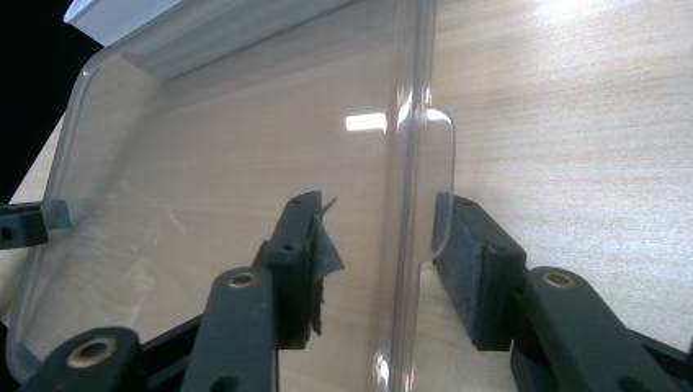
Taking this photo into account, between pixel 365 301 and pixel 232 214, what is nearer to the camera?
pixel 365 301

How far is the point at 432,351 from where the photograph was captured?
0.343ft

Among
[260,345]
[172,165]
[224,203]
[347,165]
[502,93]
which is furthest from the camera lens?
[172,165]

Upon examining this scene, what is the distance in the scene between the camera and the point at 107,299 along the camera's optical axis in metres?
0.236

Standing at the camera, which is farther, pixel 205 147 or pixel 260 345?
pixel 205 147

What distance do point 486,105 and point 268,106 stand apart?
4.97 inches

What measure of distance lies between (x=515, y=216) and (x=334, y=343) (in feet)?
0.242

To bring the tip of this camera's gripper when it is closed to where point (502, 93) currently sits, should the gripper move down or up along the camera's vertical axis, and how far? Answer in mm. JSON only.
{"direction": "up", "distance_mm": 45}

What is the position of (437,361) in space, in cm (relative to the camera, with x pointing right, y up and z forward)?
(2.9, -5.3, 11.2)

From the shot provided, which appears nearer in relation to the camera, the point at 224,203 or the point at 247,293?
the point at 247,293

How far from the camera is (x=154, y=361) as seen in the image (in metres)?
0.061

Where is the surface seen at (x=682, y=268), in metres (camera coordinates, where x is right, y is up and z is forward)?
(0.084, -0.018, 0.088)

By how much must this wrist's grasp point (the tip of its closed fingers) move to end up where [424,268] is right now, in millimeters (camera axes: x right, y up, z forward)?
(14, -15, -8)

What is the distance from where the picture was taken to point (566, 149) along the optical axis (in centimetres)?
11.3

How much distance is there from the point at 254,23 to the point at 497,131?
176mm

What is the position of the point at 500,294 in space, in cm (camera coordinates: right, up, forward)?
(3.1, -2.0, 7.1)

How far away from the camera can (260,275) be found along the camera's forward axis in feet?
0.225

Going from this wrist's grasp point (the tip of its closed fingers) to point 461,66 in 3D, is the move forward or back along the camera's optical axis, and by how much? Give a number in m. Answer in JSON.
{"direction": "forward", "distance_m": 0.037}

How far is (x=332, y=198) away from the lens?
0.160 meters

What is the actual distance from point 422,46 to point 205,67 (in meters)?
0.183

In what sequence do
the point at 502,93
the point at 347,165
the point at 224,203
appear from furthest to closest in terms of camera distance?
the point at 224,203
the point at 347,165
the point at 502,93

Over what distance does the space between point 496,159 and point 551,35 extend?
5.3 centimetres

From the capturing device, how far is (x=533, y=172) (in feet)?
0.382

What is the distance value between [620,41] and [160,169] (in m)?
0.270

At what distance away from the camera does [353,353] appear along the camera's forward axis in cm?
11.2

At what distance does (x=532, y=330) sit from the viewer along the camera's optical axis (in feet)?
0.211

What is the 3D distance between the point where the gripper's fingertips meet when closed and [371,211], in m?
0.025
